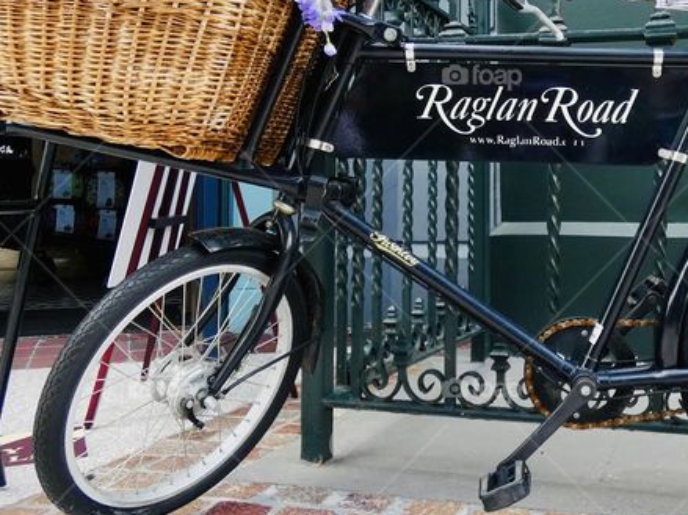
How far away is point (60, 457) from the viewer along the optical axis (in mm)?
1832

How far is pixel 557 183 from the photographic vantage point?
2269mm

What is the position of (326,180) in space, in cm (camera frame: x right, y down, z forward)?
(-3, -18, 187)

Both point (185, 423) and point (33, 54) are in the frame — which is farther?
point (185, 423)

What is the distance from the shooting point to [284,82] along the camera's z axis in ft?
5.82

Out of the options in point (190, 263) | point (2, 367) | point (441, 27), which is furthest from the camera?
point (441, 27)

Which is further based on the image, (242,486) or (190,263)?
(242,486)

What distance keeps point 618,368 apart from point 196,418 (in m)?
0.98

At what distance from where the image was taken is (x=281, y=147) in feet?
6.38

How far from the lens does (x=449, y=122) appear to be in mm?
1902

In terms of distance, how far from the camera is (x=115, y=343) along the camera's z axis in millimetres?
1898

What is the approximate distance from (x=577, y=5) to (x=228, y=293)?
2.30 m

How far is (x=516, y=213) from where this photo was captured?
363 centimetres

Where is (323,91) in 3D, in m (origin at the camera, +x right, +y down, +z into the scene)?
(-0.04, -0.40, 1.87)

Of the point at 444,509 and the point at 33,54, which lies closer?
the point at 33,54

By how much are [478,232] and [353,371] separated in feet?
2.33

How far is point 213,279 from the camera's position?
229 centimetres

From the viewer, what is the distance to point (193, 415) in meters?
1.93

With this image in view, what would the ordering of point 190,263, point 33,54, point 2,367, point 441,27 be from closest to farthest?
point 33,54 < point 190,263 < point 2,367 < point 441,27

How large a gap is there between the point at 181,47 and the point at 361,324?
43.8 inches

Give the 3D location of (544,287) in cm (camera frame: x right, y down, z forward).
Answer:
(90, 13, 348)

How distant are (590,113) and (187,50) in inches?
36.2

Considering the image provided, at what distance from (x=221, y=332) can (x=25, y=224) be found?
0.58 m
